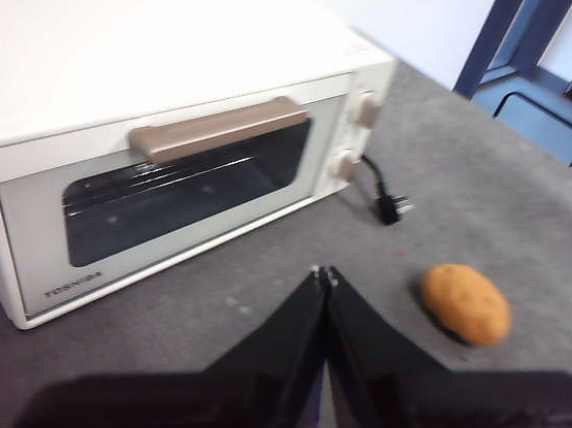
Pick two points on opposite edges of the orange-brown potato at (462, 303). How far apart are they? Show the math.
Real size ≈ 7.4 cm
Opposite edges: (439, 328), (488, 278)
Size in the image = √((488 − 439)² + (328 − 278)²) = 70 px
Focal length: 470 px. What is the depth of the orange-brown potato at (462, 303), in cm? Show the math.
Distance from the camera = focal length × real size ÷ size in the image = 470 × 7.4 ÷ 70 = 49.7 cm
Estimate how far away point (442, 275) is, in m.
0.48
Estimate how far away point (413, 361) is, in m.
0.08
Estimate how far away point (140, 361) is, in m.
0.38
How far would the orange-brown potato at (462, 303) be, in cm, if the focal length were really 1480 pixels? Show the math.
Distance from the camera = focal length × real size ÷ size in the image = 1480 × 7.4 ÷ 70 = 156.5 cm
